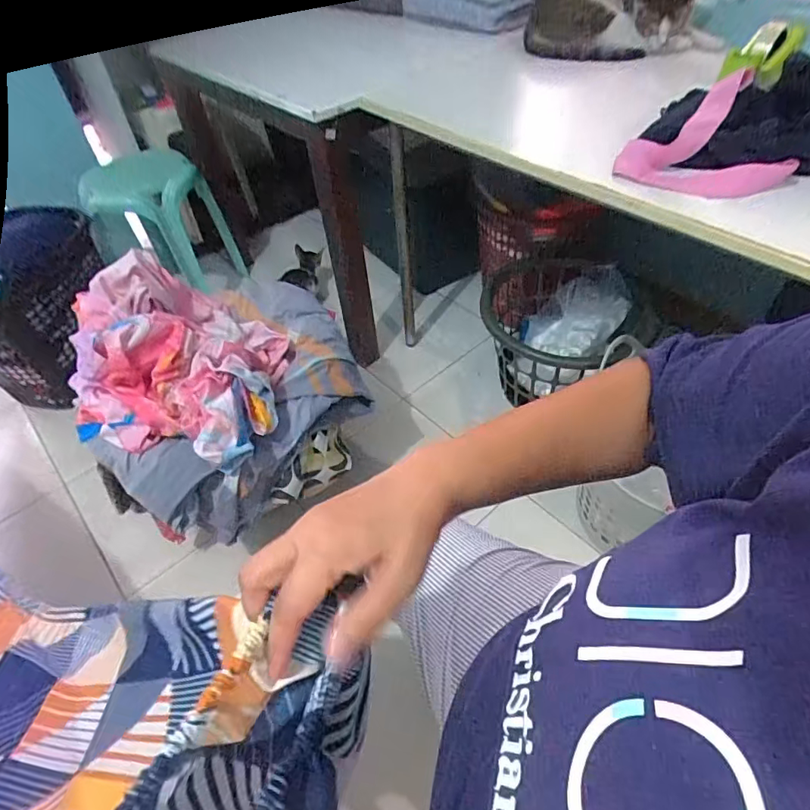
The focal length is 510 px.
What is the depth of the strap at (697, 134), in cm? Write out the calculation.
Edge pixels: (612, 172), (798, 162)
True span ~ 26.3 cm
Apparent span = sqrt((798 - 612)**2 + (172 - 162)**2) = 186 px
Depth = focal length * true span / apparent span = 510 * 26.3 / 186 = 72.1 cm
